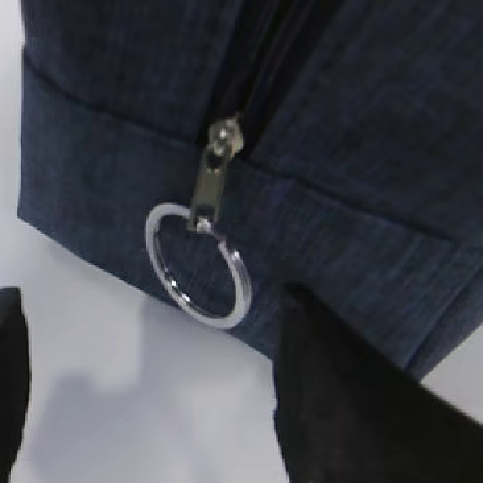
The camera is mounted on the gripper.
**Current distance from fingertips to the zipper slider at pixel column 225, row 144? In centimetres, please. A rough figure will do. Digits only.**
4

